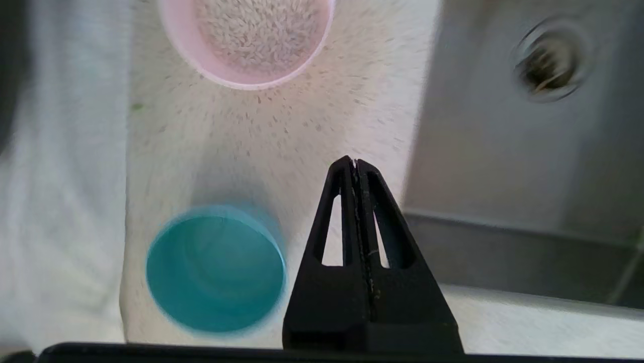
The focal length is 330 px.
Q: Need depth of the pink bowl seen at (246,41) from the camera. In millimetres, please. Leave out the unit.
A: 278
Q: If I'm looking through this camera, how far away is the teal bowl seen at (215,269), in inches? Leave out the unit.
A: 12.4
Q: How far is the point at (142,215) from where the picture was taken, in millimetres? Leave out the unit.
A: 307
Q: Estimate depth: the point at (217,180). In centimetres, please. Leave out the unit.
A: 30.4
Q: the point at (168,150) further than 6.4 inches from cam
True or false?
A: true
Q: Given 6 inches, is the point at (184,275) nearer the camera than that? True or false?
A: false
